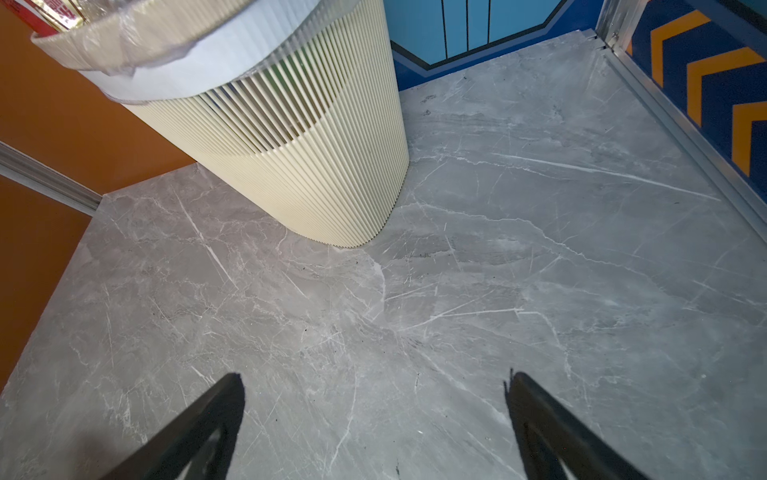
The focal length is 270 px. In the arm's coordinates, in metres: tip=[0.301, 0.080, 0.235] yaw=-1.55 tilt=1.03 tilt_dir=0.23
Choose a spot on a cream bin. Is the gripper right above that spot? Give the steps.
Cream bin: pixel (298, 167)
Going straight down, the gripper lands at: (441, 394)
Gap right in the image: about -0.085 m
Gap up in the image: about 0.164 m
Image right, in the arm's axes = (cos(yaw), sin(yaw)) = (cos(-1.55), sin(-1.55)) = (0.021, -1.000)
Image up, in the arm's axes = (-sin(yaw), cos(yaw)) = (1.000, 0.021)
Move = gap right * image right + gap up * image up = -0.085 * (0.021, -1.000) + 0.164 * (1.000, 0.021) = (0.162, 0.088) m
New position = tip + move = (0.301, 0.080) + (0.162, 0.088) = (0.463, 0.168) m
Distance to move = sqrt(0.162^2 + 0.088^2) = 0.184 m
Lined up (within 0.02 m)? 0.184 >= 0.02, so no
